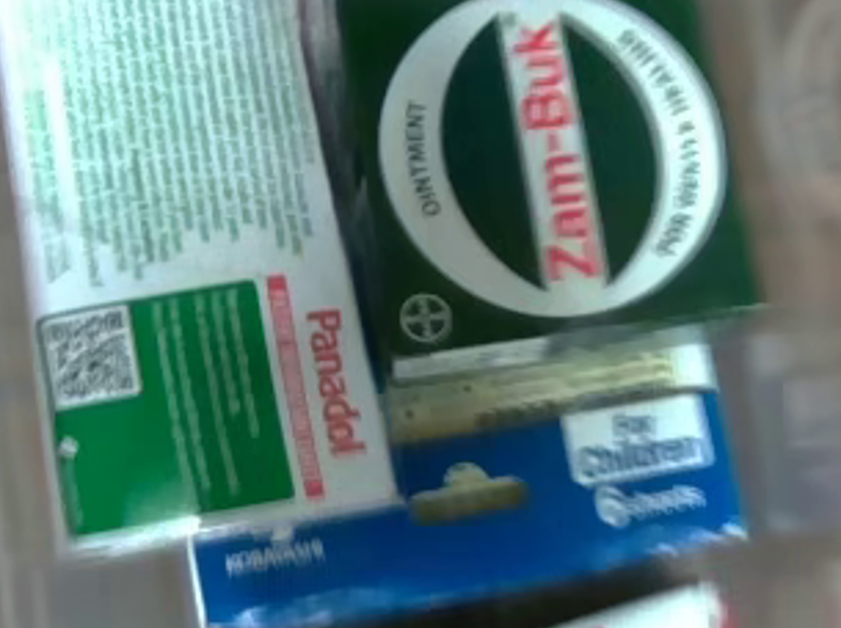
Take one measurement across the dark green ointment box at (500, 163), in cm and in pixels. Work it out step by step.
Physical size ≈ 5.7 cm
Edge pixels: (371, 183), (723, 131)
Apparent size = sqrt((723 - 371)^2 + (183 - 131)^2) = 356 px
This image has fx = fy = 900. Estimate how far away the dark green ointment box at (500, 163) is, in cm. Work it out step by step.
Depth = focal length * physical size / apparent size = 900 * 5.7 / 356 = 14.4 cm
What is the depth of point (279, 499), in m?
0.129
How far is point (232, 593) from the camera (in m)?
0.150
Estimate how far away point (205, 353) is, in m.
0.129
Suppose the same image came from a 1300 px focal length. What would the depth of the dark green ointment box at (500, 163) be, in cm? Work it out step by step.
Depth = focal length * physical size / apparent size = 1300 * 5.7 / 356 = 20.8 cm
